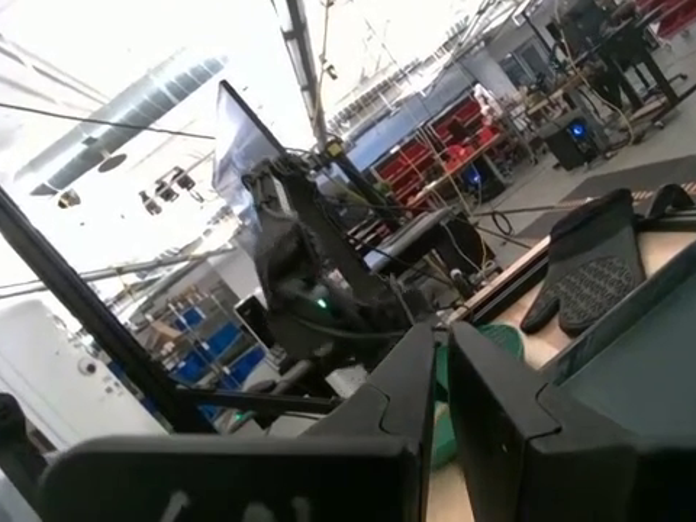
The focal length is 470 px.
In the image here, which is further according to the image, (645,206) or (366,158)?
(366,158)

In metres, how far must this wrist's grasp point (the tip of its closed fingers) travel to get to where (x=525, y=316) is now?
0.583

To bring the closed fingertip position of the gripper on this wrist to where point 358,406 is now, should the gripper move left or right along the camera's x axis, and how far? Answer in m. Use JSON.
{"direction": "left", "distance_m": 0.019}

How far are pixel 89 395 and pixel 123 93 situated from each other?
213.5cm

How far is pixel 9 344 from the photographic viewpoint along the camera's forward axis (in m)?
3.149

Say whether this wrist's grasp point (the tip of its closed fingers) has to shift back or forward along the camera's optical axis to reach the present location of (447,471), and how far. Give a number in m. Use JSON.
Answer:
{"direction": "forward", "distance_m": 0.379}

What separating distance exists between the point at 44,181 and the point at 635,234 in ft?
13.063

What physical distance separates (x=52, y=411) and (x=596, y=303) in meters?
3.449

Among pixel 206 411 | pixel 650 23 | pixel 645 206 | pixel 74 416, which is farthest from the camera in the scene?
pixel 650 23

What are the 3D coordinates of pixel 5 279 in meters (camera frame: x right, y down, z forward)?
(-2.353, 0.126, 3.440)

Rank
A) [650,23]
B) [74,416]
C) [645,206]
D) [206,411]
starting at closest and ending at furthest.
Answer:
[645,206], [206,411], [74,416], [650,23]

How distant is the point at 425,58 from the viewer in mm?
4155

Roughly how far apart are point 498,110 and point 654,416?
4233 millimetres

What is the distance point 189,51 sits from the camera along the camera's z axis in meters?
3.547

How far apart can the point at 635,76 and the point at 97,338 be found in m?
4.001

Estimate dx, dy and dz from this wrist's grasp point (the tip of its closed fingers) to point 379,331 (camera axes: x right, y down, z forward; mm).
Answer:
(17, 64, 442)

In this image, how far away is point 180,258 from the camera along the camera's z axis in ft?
13.454

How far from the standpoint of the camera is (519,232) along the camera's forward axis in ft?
10.403

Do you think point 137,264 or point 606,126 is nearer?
point 606,126

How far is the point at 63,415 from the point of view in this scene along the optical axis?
3.112 m

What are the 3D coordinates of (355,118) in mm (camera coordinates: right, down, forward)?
(83, -1249, 4101)

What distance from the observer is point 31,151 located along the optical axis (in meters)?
3.472

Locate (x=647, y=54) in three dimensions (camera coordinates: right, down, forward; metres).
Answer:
(2.241, -1.548, 3.272)

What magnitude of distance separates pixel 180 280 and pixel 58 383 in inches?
47.18

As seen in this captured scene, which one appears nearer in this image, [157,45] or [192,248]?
[157,45]

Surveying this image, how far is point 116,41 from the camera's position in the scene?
330.3cm

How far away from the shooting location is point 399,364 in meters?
0.080
